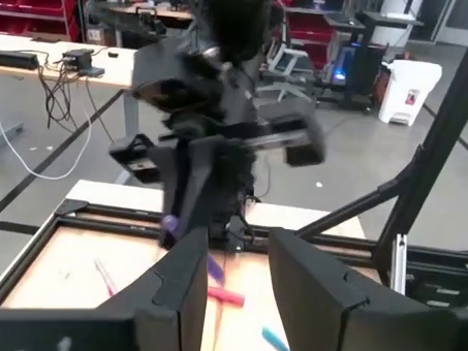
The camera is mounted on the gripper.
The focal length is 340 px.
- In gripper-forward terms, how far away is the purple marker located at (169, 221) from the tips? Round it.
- Roughly 0.12 m.
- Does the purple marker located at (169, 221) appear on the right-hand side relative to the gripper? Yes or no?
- No.
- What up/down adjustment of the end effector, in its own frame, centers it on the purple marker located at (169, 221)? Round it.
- 0.05 m down.
